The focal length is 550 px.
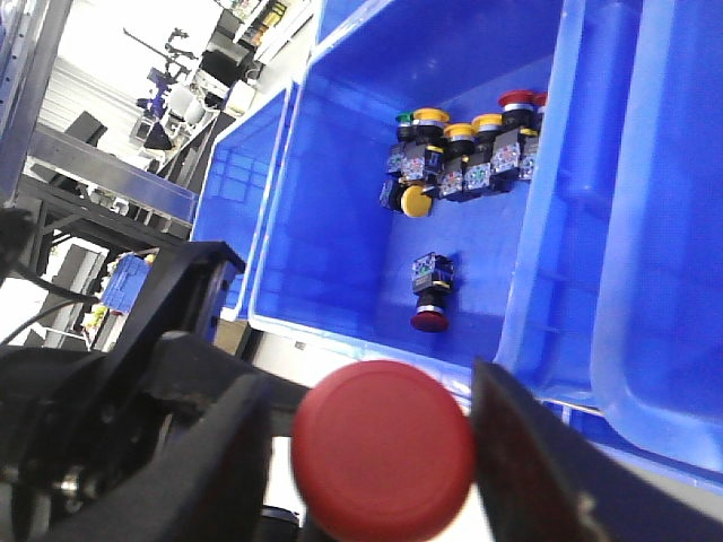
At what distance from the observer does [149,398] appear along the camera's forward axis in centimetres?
17.6

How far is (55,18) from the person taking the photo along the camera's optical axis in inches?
38.51

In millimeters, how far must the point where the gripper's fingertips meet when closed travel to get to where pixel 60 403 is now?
94

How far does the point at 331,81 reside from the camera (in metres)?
0.68

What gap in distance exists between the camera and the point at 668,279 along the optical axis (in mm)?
229

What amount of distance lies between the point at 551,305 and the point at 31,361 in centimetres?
22.5

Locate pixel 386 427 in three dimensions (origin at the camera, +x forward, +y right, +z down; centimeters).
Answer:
(10.6, 0.6, 3.2)

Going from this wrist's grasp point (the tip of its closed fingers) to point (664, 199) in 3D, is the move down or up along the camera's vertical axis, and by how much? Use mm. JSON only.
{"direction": "up", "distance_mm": 56}

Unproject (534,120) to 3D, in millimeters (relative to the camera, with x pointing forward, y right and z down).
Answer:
(515, 163, -127)

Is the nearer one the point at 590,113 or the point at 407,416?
the point at 407,416

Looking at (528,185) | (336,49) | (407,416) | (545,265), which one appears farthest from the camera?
(336,49)

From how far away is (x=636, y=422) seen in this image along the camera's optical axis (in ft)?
0.67

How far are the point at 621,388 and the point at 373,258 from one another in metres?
0.50

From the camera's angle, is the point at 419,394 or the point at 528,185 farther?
the point at 528,185

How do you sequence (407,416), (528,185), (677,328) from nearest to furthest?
(407,416)
(677,328)
(528,185)

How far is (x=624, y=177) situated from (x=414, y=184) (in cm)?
41.2

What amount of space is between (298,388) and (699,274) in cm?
17.9

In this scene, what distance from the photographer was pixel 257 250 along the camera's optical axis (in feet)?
2.23

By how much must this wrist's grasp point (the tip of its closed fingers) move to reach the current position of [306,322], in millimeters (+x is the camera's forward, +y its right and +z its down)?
(545, -64, 44)

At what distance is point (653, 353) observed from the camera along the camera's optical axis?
224 millimetres

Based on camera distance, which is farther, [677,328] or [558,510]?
[677,328]

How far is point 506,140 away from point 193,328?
409 millimetres

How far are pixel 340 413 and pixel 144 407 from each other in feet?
0.32

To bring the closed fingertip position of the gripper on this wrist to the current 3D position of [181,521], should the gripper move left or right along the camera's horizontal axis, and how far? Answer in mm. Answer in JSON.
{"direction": "left", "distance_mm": 24}

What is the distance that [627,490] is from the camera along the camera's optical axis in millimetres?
70

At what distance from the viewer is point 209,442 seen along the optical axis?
0.09 meters

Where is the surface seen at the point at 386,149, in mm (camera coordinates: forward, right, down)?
(716, 37, -140)
